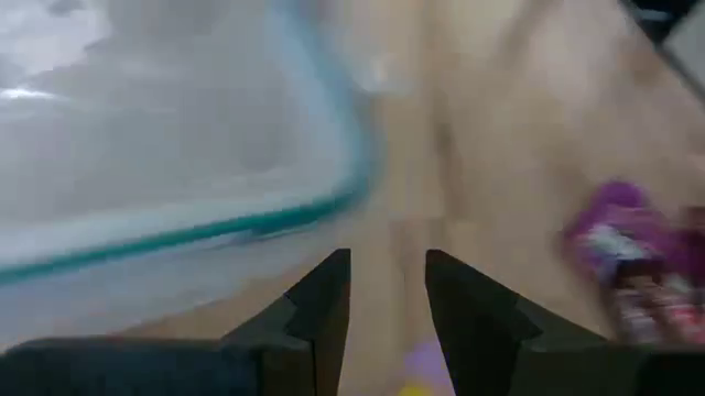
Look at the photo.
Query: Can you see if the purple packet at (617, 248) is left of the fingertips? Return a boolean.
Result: false
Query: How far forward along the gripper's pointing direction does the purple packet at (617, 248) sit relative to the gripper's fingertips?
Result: 8.9 cm forward.
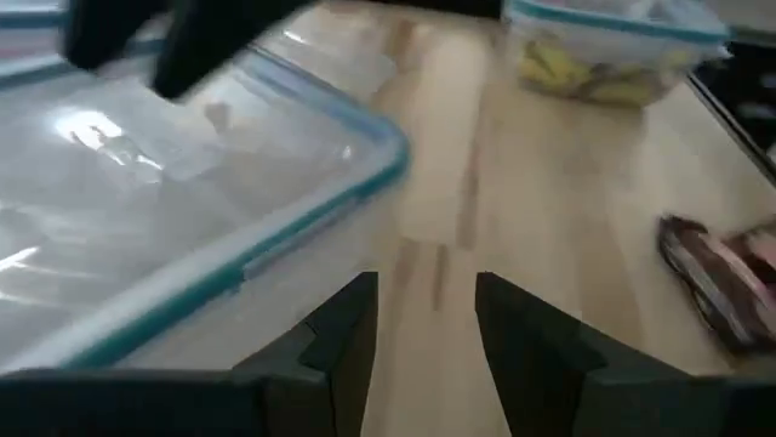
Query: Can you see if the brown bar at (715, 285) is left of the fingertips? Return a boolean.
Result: false
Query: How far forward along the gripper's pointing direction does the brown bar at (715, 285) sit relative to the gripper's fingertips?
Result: 7.9 cm forward.
